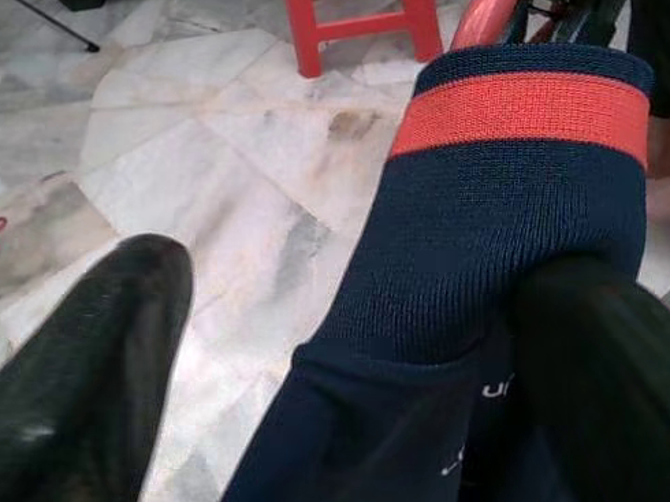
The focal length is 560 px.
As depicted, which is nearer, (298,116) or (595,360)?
(595,360)

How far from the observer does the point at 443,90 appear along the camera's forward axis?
0.365 ft

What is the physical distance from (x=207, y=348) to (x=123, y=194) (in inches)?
17.70

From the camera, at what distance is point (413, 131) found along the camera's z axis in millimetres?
116

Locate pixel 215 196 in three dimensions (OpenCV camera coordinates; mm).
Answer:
(-258, -119, 1170)

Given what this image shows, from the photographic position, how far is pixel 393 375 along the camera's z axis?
10.0cm

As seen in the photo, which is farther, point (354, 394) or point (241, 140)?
point (241, 140)

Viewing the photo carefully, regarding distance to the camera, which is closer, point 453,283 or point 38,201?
point 453,283

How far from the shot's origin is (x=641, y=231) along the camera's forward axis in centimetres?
10.2

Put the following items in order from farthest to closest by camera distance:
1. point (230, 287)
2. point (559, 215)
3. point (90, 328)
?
point (230, 287), point (559, 215), point (90, 328)

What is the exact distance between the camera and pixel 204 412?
0.958m

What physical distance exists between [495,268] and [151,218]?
117.0 centimetres

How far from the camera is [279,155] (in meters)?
1.185

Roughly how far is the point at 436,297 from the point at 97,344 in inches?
2.20

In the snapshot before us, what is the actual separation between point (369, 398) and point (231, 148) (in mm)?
1175

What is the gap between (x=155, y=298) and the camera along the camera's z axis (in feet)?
0.254

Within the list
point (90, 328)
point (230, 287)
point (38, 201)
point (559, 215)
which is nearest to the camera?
point (90, 328)

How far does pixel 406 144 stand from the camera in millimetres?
116

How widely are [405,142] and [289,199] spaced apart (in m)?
1.017

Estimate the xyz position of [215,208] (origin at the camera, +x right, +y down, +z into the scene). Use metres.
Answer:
(-0.254, -0.091, 1.154)

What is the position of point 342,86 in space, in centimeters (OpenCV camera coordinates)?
(1.6, -37.5, 124.2)

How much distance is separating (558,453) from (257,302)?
3.174 feet

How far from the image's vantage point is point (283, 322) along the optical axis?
1.004 metres
